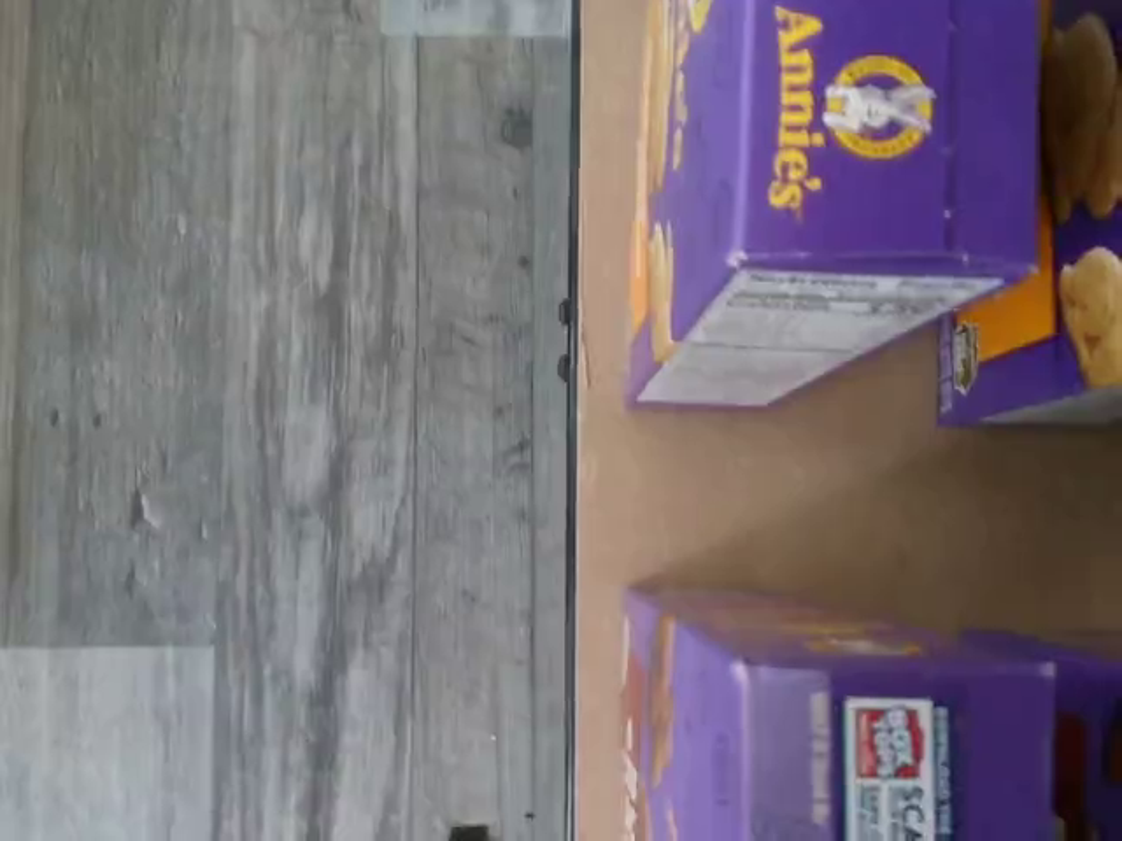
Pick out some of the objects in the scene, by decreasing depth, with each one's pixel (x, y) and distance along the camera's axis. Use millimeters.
- brown cardboard sheet: [845, 493], 355 mm
- purple cracker box: [1045, 349], 283 mm
- purple cracker box: [819, 183], 159 mm
- purple cracker box: [756, 717], 152 mm

